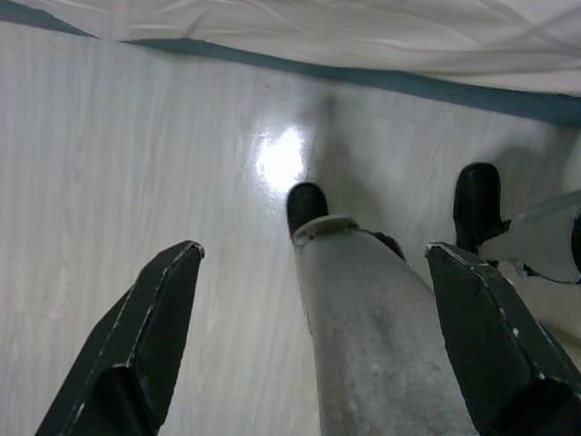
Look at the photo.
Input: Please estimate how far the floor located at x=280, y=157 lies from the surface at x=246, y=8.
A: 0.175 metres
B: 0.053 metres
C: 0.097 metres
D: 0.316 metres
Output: D: 0.316 metres
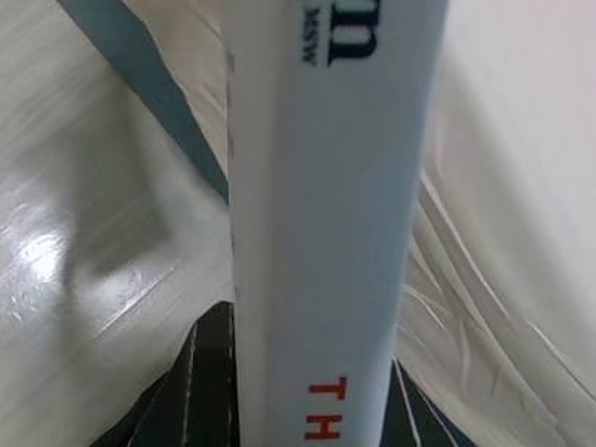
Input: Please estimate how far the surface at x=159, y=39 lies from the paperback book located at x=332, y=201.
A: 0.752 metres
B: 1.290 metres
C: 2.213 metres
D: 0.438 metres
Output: D: 0.438 metres
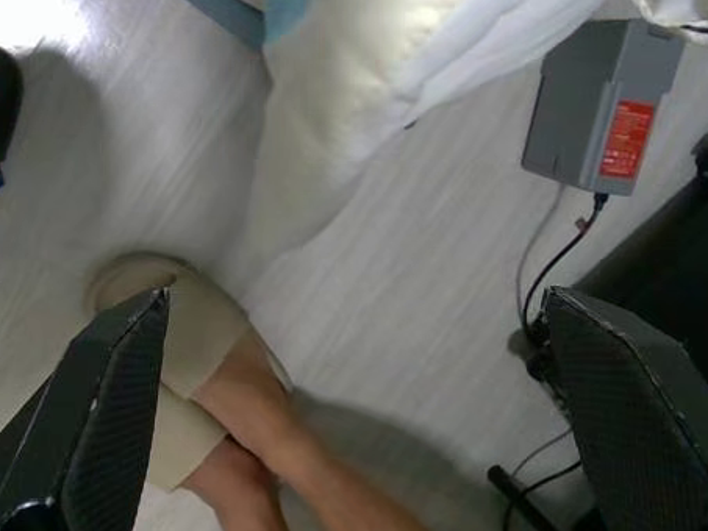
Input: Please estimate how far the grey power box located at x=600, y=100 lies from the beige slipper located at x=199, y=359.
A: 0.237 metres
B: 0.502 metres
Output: B: 0.502 metres
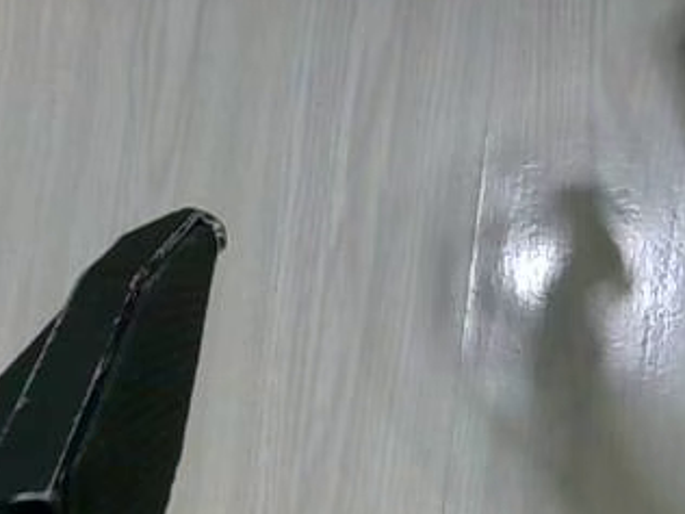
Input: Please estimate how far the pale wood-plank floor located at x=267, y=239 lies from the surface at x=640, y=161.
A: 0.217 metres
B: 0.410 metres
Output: A: 0.217 metres
